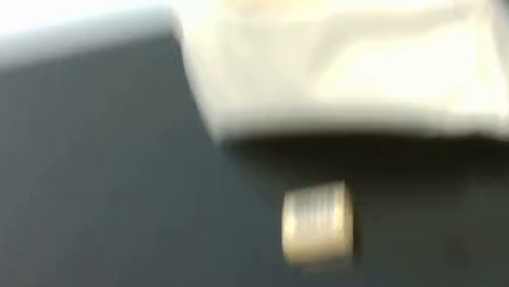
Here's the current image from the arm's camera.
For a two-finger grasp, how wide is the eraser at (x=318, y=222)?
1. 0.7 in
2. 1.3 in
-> 2
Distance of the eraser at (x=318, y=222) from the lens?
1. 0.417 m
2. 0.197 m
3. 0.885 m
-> 1
